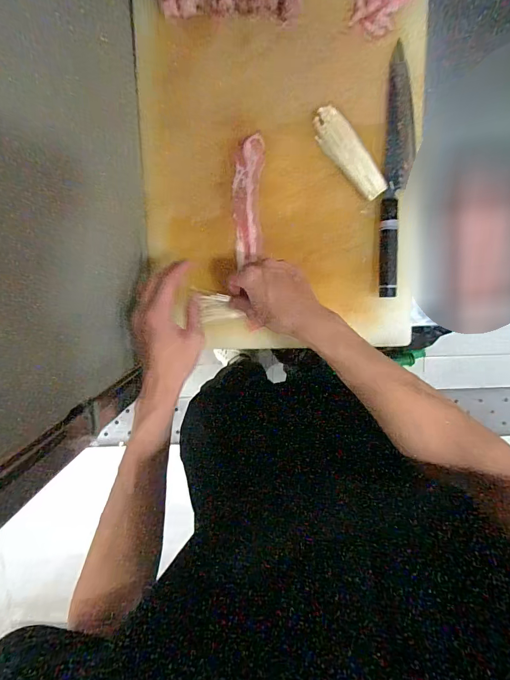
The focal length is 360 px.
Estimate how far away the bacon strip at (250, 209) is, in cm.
52.7
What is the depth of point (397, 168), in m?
0.495
